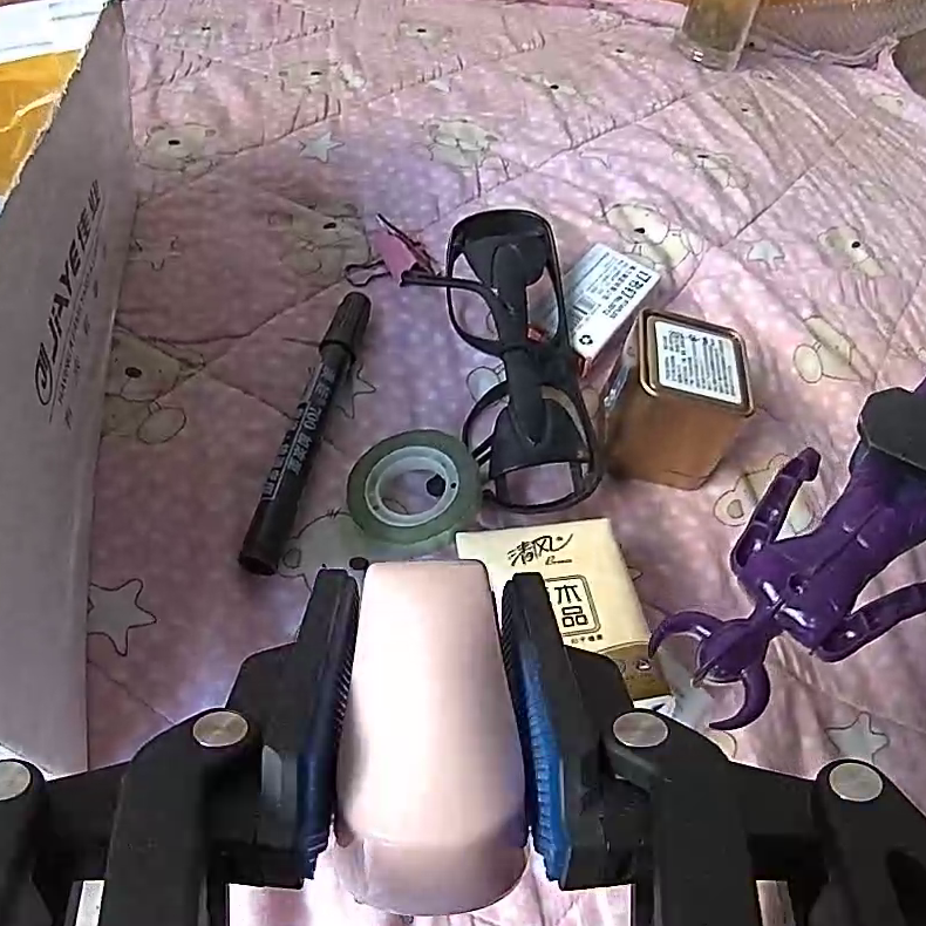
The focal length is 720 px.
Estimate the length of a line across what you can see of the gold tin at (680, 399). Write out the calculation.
True size ≈ 6.8 cm
Edge pixels: (656, 483), (703, 321)
Apparent size = √((703 − 656)² + (483 − 321)²) = 169 px
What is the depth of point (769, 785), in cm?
7.1
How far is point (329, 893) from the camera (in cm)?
17.2
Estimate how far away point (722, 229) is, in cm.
40.9
